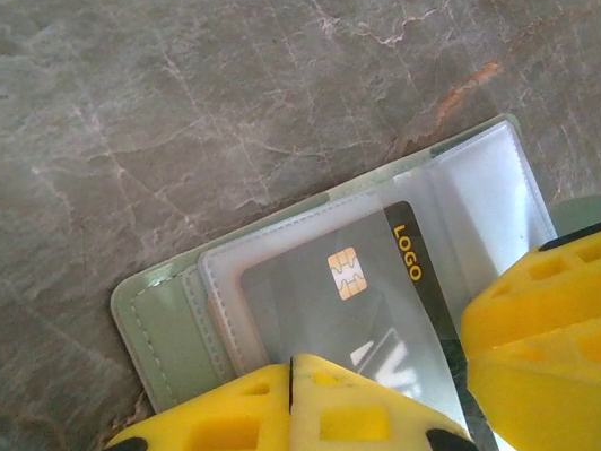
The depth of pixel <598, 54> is 23.8 centimeters.
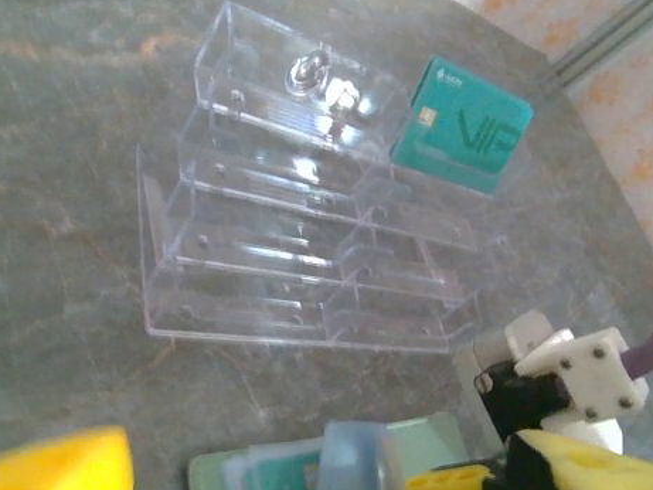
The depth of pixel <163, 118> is 30.5 centimeters.
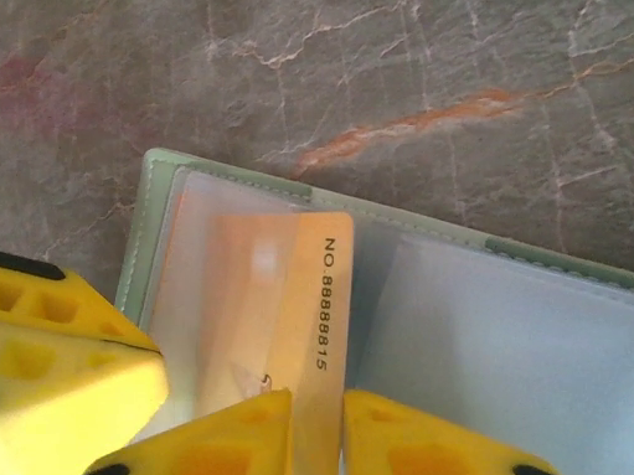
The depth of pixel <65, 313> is 11.7 centimeters.
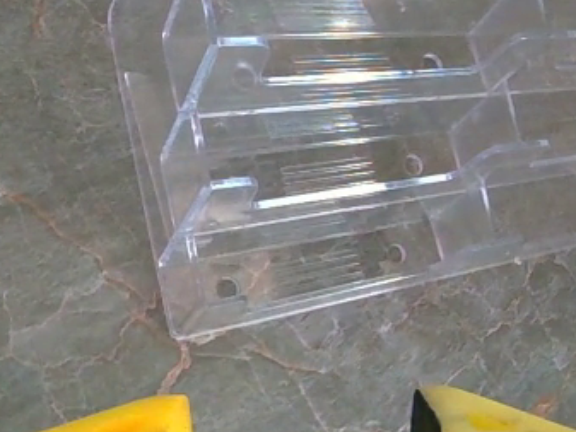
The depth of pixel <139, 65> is 20.9 centimeters.
